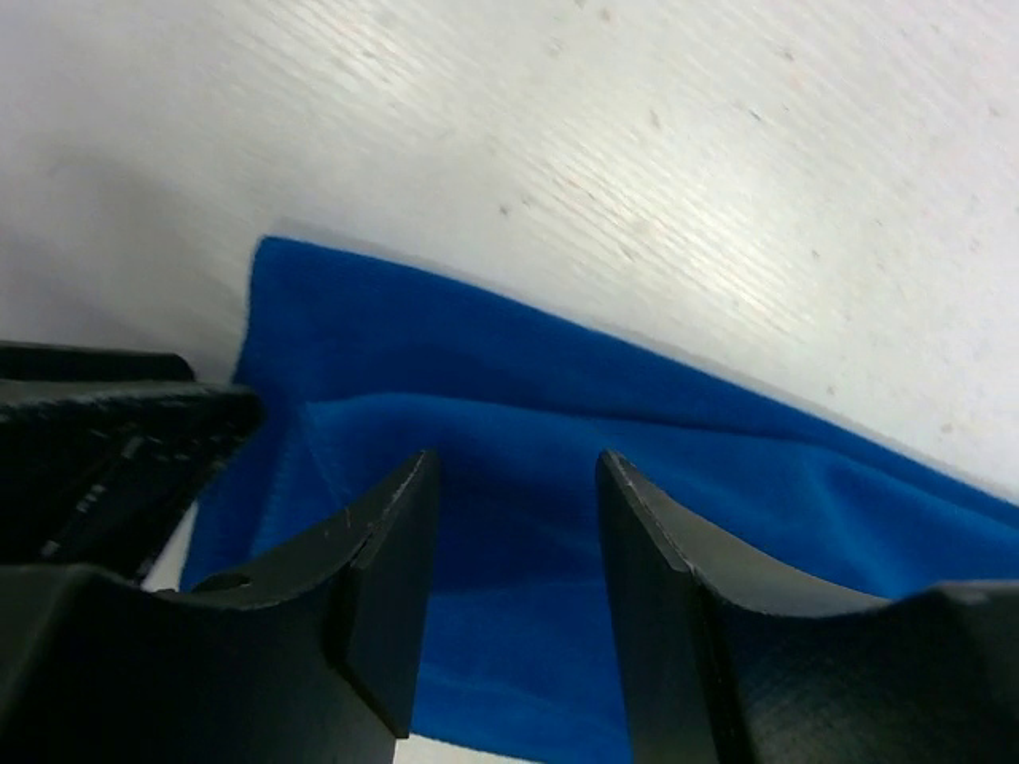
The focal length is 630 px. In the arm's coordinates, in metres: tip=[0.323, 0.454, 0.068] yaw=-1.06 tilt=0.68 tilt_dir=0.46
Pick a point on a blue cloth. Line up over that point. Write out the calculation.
Blue cloth: pixel (379, 362)
Where the gripper would land: (511, 426)
Gap right in the image: about -0.039 m
Gap up in the image: about 0.018 m
Image right, in the arm's axes = (cos(yaw), sin(yaw)) = (cos(-1.06), sin(-1.06)) = (0.489, -0.872)
Image up, in the arm's axes = (-sin(yaw), cos(yaw)) = (0.872, 0.489)
Move = gap right * image right + gap up * image up = -0.039 * (0.489, -0.872) + 0.018 * (0.872, 0.489) = (-0.003, 0.043) m
Goal = tip + move = (0.323, 0.454) + (-0.003, 0.043) = (0.320, 0.497) m
Length of the move = sqrt((-0.003)^2 + 0.043^2) = 0.043 m
Lined up to begin with (within 0.02 m)? 0.043 >= 0.02, so no
